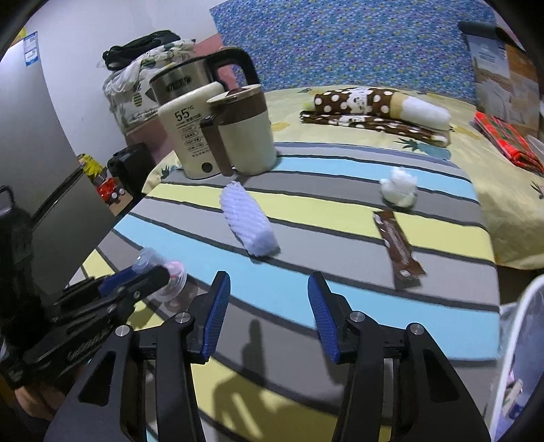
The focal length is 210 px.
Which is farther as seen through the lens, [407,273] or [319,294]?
[407,273]

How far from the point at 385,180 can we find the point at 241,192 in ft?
0.549

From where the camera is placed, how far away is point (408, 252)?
14.7cm

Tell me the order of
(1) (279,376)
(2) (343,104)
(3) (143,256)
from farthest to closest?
1. (2) (343,104)
2. (3) (143,256)
3. (1) (279,376)

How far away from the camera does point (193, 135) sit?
314 mm

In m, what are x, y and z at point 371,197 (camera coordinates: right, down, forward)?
(0.126, -0.035, 0.227)

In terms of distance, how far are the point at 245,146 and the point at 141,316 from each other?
263mm

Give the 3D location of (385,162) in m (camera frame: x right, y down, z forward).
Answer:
(0.181, -0.097, 0.270)

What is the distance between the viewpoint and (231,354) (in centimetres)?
14.2

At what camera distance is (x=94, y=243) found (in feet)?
2.009

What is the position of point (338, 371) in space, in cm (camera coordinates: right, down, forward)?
(5.1, 10.1, 11.3)

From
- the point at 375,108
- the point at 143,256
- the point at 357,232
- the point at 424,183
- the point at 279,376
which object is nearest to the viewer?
the point at 279,376

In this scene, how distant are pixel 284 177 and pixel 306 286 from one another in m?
0.179

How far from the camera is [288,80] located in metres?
1.116

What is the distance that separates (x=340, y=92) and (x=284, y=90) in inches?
28.72

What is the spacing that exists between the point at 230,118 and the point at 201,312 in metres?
0.254

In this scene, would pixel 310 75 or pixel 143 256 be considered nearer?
pixel 143 256

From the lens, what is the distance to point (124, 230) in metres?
0.319

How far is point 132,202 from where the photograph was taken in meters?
0.999

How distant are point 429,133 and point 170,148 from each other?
46.39 inches

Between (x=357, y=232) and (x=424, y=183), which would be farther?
(x=424, y=183)

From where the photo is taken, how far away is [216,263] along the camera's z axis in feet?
0.707

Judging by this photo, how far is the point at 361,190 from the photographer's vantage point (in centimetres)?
24.0
